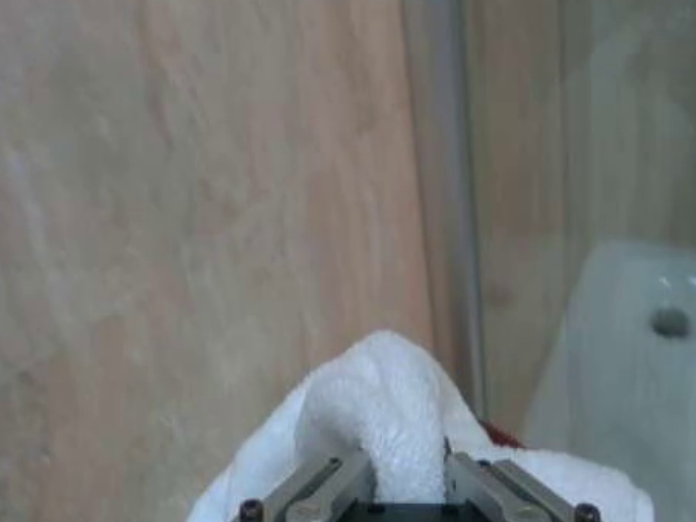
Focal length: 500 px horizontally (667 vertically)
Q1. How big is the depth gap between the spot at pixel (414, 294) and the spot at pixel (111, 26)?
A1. 21.5 centimetres

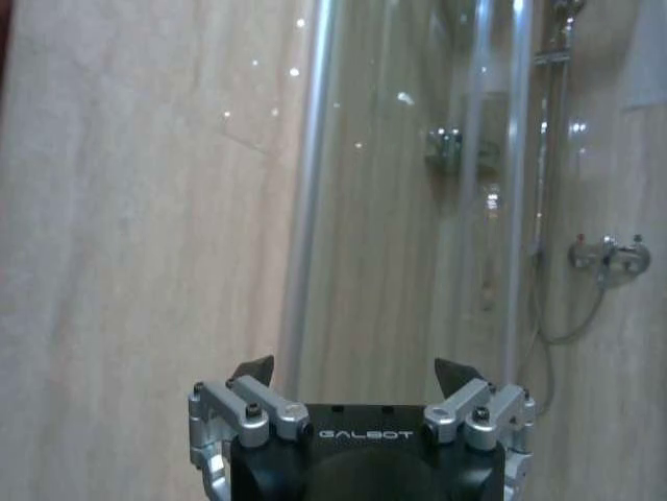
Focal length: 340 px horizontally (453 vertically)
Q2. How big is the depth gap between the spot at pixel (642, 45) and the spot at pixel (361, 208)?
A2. 33.3 centimetres

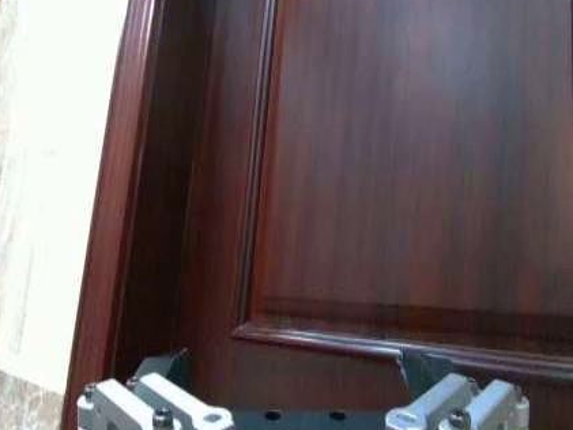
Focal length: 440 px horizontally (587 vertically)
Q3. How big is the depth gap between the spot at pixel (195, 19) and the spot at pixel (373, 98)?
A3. 16.8 centimetres

